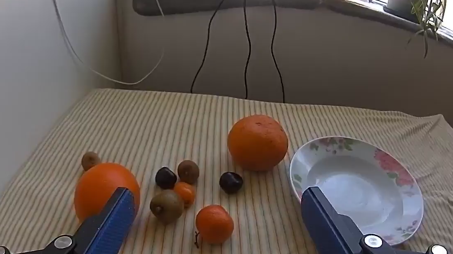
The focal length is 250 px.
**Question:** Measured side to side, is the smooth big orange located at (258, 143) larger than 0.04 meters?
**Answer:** Yes

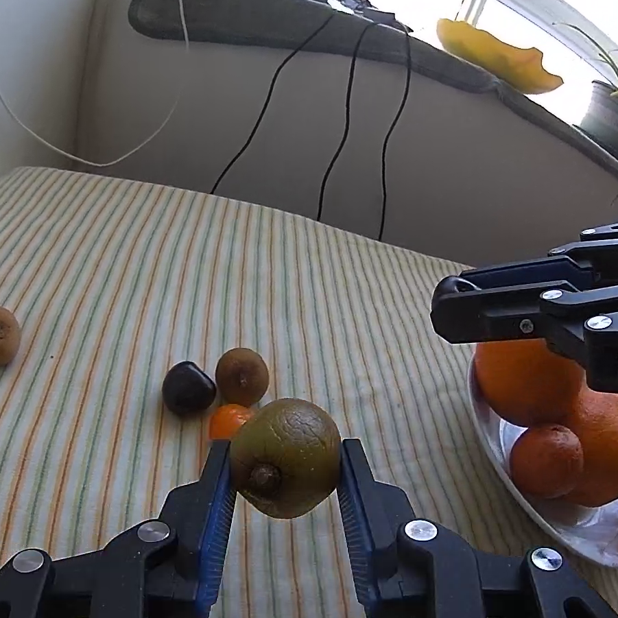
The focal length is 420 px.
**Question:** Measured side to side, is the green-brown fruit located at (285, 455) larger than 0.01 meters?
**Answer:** Yes

